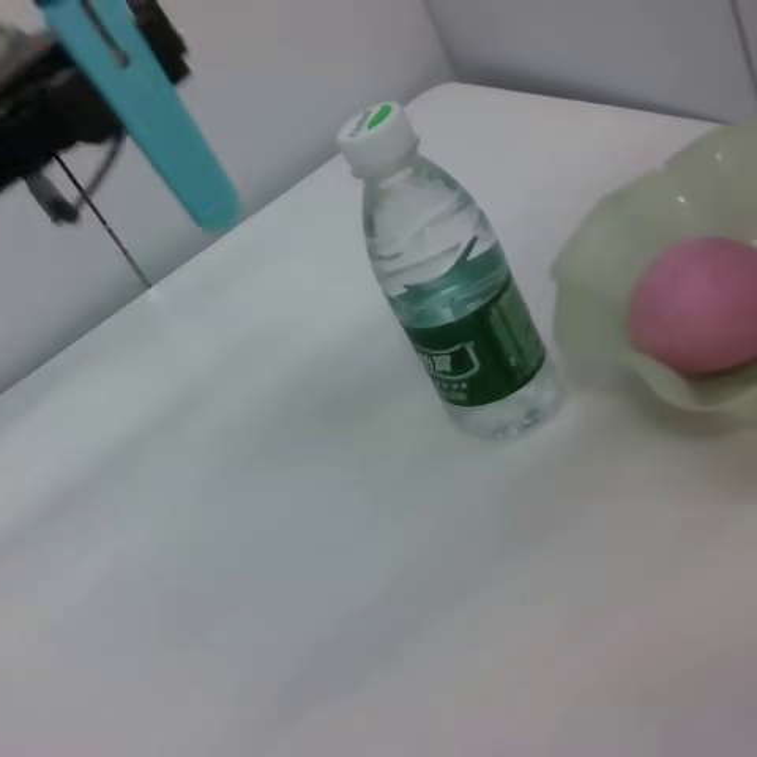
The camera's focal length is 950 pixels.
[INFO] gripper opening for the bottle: 5.6 centimeters
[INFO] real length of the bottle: 17.6 centimeters
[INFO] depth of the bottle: 43.2 centimeters
